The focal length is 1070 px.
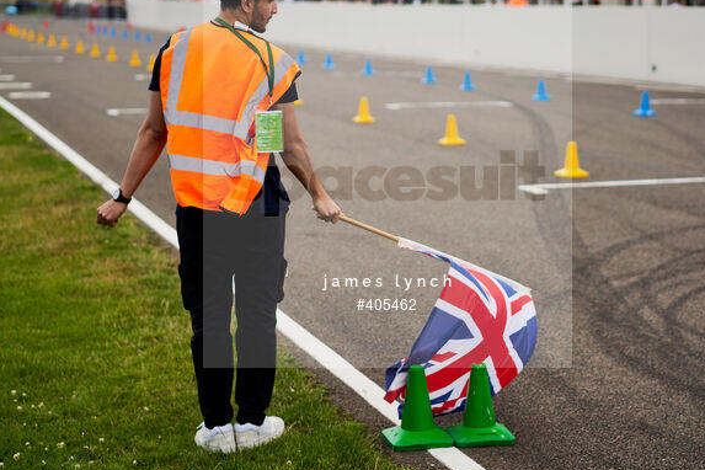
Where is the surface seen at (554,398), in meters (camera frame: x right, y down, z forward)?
(0.98, 0.79, 5.19)

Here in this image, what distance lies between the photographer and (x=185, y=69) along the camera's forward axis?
4.19m

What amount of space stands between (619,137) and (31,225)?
8.55 metres

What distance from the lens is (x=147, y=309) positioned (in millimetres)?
6496

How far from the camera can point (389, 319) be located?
6501mm

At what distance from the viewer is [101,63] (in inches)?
1199

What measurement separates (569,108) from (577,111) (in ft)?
1.52

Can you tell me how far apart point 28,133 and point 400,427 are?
11296mm

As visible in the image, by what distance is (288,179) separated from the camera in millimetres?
11677

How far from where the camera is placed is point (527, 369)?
5643 millimetres

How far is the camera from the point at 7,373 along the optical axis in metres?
5.42

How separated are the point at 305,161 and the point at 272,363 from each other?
86 cm

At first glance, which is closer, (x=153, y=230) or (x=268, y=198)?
(x=268, y=198)

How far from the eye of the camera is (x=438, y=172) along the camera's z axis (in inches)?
462

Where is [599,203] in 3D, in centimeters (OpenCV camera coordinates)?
(233, -29, 997)

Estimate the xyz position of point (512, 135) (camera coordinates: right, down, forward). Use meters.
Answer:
(2.24, -1.39, 14.80)

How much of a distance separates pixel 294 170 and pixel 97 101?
1590 cm

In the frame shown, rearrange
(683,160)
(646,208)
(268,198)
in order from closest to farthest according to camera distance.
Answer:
(268,198) < (646,208) < (683,160)

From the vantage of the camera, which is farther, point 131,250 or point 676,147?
point 676,147

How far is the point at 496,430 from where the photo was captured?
15.3 ft

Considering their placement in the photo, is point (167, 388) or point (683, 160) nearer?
point (167, 388)

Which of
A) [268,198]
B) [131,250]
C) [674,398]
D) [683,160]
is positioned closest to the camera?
[268,198]

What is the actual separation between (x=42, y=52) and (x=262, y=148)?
111 feet
